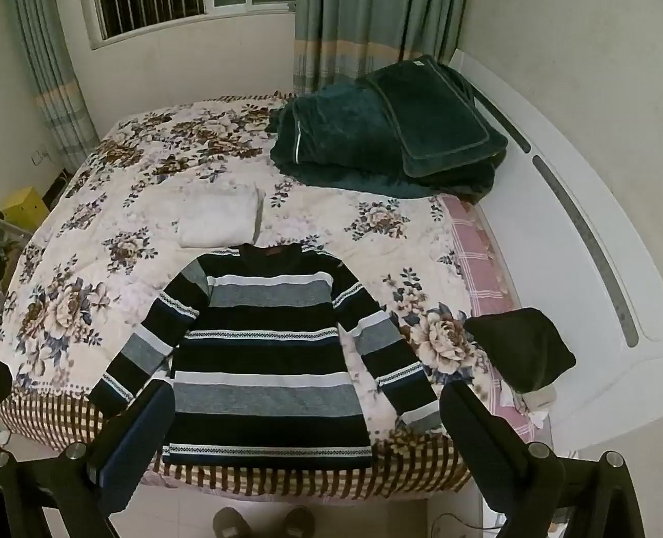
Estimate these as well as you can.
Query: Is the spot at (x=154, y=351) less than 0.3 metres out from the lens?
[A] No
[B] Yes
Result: [A] No
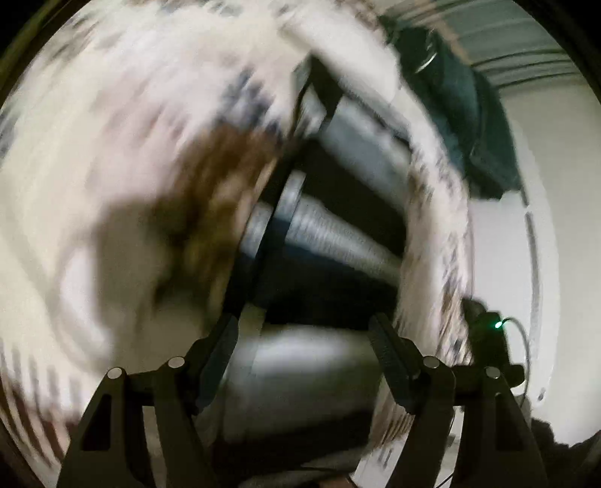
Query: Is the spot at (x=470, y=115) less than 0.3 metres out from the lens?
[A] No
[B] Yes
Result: [A] No
